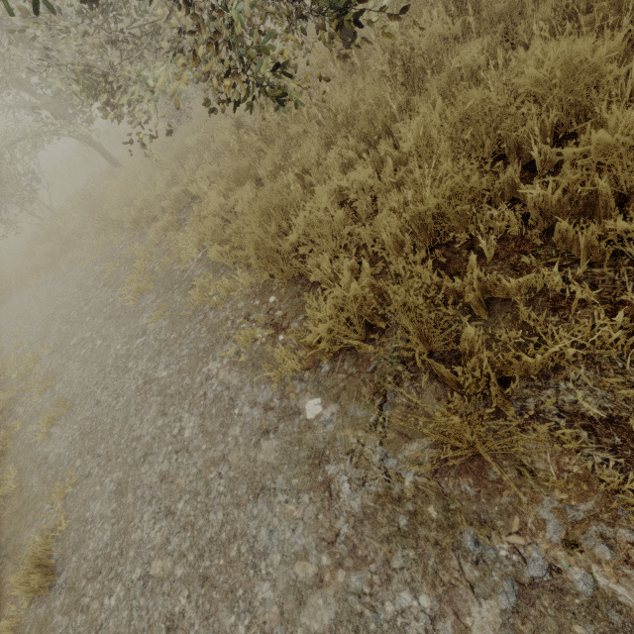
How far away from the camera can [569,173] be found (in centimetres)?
197

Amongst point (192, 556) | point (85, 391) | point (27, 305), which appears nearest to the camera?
point (192, 556)

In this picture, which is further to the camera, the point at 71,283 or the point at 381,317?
the point at 71,283

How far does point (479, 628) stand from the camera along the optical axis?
4.37 ft

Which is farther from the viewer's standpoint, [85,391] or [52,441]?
[85,391]

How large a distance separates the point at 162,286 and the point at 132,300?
2.22 ft

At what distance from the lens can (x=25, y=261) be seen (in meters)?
12.5

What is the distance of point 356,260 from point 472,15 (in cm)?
328

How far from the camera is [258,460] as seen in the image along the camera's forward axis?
7.70 ft

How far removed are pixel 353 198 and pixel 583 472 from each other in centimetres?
316

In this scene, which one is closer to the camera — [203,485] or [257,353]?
[203,485]

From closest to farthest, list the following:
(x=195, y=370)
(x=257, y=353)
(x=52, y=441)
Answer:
1. (x=257, y=353)
2. (x=195, y=370)
3. (x=52, y=441)

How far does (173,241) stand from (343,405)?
5.16m

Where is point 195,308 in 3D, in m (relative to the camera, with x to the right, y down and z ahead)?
(-1.59, -0.11, 4.14)

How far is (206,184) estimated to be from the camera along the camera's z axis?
5.74 meters

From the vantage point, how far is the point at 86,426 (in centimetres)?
380

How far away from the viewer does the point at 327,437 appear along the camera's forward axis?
217 cm

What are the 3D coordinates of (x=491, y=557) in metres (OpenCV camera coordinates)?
(0.79, 1.09, 1.44)

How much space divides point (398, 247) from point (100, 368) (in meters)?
4.40

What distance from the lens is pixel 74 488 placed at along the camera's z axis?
321cm

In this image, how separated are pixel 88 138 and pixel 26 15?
10.7m

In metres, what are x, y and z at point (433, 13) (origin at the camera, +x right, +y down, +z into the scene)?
(1.37, -3.58, 3.74)

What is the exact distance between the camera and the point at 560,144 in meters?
2.66
